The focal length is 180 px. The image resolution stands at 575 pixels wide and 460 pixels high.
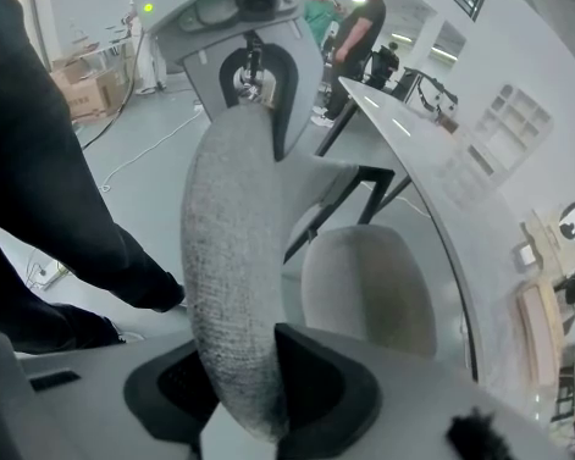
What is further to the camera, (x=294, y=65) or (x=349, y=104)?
(x=349, y=104)

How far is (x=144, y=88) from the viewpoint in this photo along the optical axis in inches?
62.81

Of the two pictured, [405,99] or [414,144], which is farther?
[405,99]

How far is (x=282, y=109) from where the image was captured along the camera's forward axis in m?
0.128

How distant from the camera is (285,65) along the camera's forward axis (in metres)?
0.110

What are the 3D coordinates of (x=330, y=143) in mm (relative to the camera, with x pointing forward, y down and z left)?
(775, -384, -197)

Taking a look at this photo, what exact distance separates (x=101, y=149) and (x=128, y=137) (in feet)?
0.832

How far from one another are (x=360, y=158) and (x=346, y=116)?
1.209 m

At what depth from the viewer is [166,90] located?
1694 mm

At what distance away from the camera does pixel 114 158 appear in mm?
951

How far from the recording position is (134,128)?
1176 mm

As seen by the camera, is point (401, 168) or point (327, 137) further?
point (401, 168)

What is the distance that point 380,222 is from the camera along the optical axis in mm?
1282

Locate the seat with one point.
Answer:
(366,283)

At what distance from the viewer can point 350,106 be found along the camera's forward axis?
609 millimetres

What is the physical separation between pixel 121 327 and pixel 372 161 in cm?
233.6

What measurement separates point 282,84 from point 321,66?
0.033 metres

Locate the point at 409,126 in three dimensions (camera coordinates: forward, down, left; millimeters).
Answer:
(399, -261, -320)
